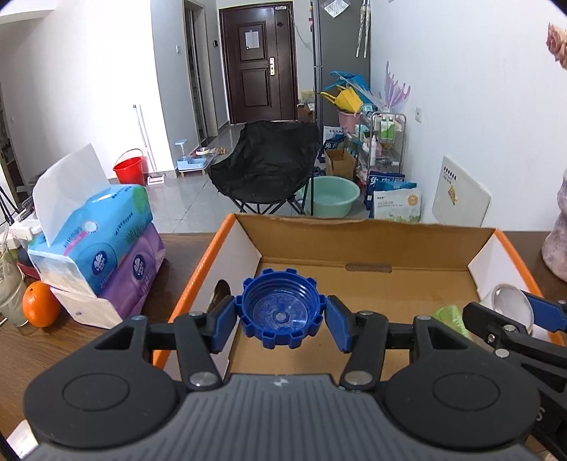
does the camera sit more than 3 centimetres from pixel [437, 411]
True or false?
True.
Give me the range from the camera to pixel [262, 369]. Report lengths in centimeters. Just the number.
21
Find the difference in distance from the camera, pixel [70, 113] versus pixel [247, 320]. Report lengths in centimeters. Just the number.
184
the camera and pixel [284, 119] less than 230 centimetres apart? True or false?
False.
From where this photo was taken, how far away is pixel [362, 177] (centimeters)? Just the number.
183
